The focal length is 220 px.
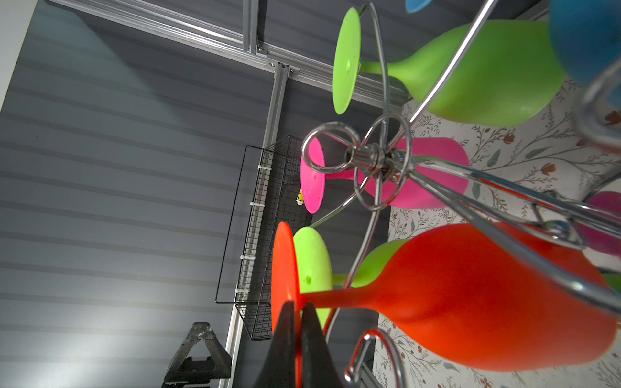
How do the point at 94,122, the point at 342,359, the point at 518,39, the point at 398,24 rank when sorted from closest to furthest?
the point at 518,39 → the point at 398,24 → the point at 94,122 → the point at 342,359

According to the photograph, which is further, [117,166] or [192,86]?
[192,86]

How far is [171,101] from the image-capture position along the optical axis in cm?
54.2

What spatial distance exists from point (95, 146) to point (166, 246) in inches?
10.50

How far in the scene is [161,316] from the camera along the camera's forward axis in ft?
1.66

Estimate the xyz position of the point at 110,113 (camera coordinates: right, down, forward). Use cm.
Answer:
(-44.0, -16.5, 50.8)

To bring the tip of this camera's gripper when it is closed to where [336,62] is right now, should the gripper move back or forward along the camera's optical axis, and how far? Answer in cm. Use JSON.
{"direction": "forward", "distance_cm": 11.6}

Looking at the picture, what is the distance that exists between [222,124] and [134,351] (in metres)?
0.53

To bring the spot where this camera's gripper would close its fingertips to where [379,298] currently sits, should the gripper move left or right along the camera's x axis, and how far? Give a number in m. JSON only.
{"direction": "right", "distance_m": 0.042}

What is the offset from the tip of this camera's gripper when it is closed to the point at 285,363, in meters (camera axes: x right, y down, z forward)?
(-0.003, -0.005, -0.034)

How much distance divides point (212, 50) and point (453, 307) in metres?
0.68

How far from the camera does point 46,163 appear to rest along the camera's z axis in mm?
471

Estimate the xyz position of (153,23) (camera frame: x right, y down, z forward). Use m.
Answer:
(-0.350, -0.377, 0.527)

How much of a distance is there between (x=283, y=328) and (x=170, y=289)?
1.850 ft

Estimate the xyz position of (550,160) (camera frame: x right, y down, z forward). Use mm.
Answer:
(350, -37, 303)

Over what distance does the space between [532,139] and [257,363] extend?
0.70 m

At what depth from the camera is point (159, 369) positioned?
498 mm

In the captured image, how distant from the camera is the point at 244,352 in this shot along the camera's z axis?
0.55 metres

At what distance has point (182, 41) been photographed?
552mm

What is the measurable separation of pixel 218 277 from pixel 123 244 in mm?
223

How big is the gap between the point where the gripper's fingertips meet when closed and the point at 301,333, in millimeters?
21

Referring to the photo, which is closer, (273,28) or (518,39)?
(518,39)

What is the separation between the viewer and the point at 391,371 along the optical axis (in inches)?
20.23

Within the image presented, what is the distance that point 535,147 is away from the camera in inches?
12.64

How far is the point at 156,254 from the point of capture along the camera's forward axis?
0.51m

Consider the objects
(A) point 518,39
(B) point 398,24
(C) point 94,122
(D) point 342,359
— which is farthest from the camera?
(D) point 342,359

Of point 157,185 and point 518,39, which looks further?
point 157,185
